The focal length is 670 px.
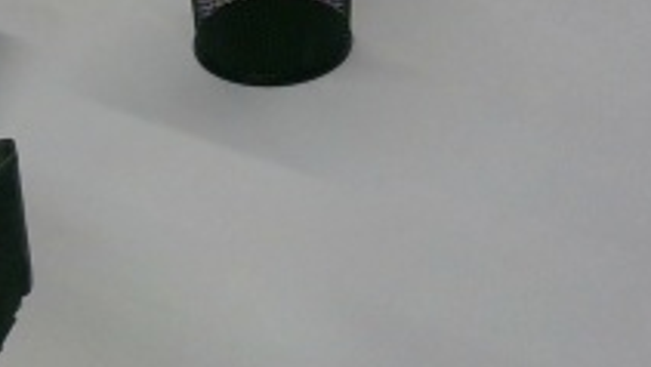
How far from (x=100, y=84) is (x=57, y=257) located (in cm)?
11.0

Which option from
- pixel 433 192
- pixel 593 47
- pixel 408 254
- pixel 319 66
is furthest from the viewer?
pixel 593 47

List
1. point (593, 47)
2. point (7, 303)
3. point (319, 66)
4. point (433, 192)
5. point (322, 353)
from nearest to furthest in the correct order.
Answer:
point (7, 303)
point (322, 353)
point (433, 192)
point (319, 66)
point (593, 47)

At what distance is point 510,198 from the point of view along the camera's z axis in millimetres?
266

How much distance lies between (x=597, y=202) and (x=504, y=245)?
1.82 inches

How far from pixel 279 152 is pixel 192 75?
0.07 meters

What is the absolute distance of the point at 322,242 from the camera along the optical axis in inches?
9.79

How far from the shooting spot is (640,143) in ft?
0.95

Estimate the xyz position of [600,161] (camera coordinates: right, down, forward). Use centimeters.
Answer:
(11.3, -0.9, 28.2)

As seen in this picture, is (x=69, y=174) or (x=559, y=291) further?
(x=69, y=174)

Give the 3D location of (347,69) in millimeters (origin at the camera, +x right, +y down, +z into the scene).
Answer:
(10, -57, 330)

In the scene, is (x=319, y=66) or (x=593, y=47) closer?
(x=319, y=66)

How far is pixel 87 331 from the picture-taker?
219 millimetres

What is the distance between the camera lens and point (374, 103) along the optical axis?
311 mm

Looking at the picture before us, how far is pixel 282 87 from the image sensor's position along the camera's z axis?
32.0 cm

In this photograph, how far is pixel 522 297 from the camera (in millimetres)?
232

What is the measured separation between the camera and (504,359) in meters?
0.21

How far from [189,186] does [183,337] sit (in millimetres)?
71

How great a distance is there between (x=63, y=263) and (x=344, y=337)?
0.10 m

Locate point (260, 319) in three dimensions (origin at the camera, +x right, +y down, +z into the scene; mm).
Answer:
(-22, 44, 224)

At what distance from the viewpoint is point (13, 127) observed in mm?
295

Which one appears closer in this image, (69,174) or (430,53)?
(69,174)

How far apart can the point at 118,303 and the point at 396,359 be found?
93 millimetres
